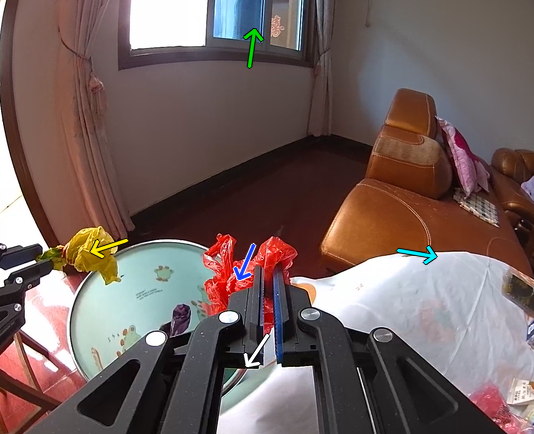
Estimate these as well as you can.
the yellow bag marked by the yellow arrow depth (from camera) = 148mm
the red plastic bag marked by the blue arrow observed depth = 127mm
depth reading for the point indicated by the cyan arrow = 280mm
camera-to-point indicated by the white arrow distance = 68mm
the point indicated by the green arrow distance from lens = 1329mm
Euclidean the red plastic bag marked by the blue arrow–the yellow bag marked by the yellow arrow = 125mm
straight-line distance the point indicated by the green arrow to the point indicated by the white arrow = 1896mm
